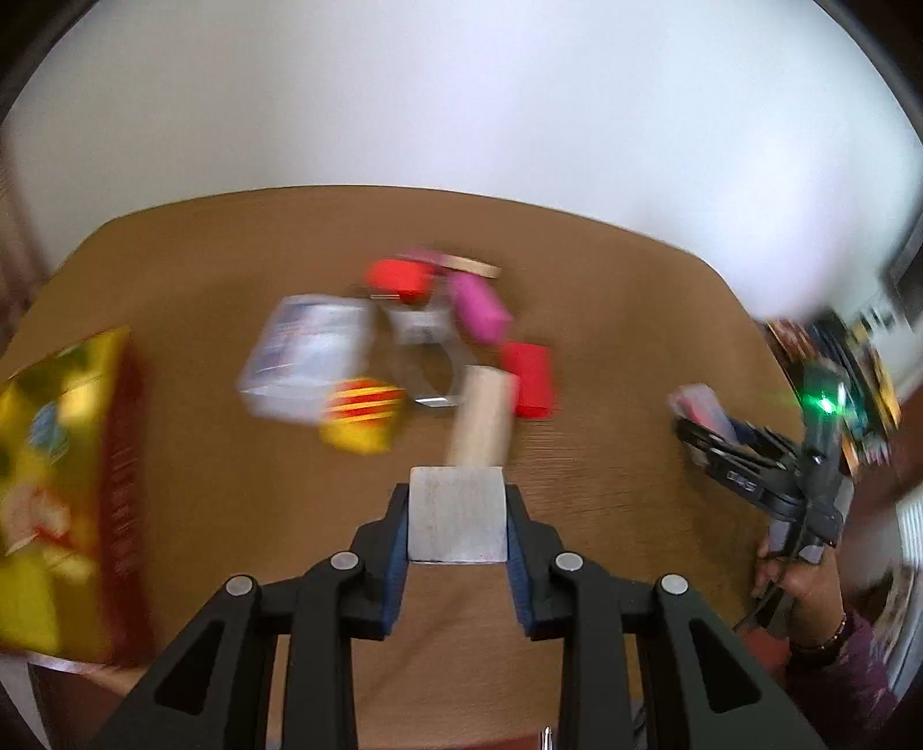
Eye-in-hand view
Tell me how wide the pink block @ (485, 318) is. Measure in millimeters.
36 millimeters

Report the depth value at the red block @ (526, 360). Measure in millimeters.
273 millimeters

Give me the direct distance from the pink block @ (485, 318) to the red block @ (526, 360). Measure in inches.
1.8 inches

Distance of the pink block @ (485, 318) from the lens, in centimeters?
26.9 centimeters

